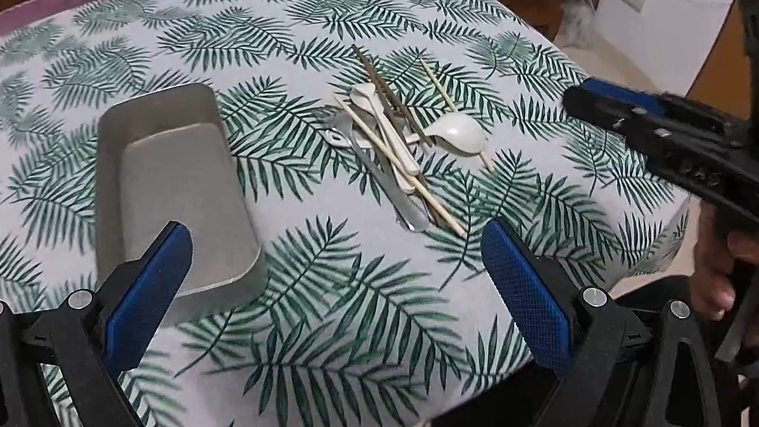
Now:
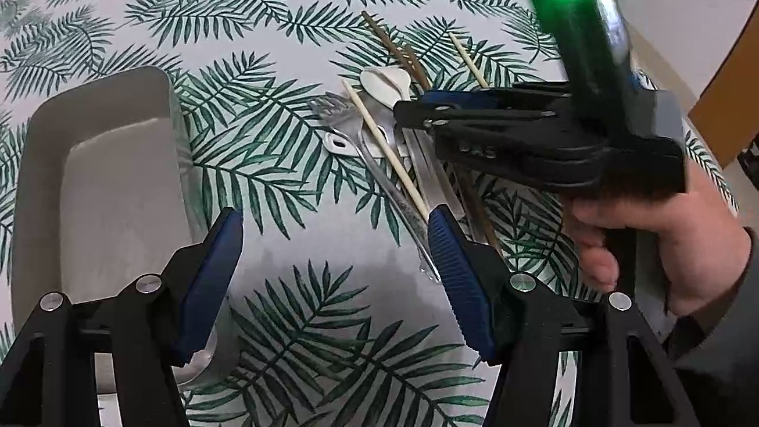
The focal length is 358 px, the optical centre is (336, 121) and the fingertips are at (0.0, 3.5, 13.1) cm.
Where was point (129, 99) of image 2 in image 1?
[184, 108]
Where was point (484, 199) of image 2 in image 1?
[444, 175]
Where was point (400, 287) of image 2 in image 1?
[381, 233]
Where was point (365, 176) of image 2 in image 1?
[355, 160]
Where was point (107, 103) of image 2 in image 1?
[165, 111]
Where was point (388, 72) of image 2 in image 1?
[370, 89]
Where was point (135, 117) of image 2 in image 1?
[184, 122]
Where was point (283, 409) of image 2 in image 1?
[299, 320]
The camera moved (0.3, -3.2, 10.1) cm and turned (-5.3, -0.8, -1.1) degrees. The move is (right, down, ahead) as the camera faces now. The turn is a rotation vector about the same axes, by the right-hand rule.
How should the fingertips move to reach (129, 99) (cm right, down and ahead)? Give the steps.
Same point in image 1: (184, 108)
Lens distortion: too large to triangulate
Depth by eye: about 24.3 cm
Right of the camera: about -16.0 cm
Down from the camera: about -1.7 cm
Offset = (right, down, depth) - fingertips = (-16.0, -1.7, 24.3) - (0.0, 3.5, 13.1) = (-16.0, -5.2, 11.2) cm
Is that point where the fingertips would close? no
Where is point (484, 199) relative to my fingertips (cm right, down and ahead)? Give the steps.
Same point in image 1: (444, 175)
Lens distortion: too large to triangulate
Depth by eye: about 23.5 cm
Right of the camera: about 10.6 cm
Down from the camera: about 5.5 cm
Offset = (right, down, depth) - fingertips = (10.6, 5.5, 23.5) - (0.0, 3.5, 13.1) = (10.6, 2.0, 10.4) cm
Is that point where the fingertips would close? no
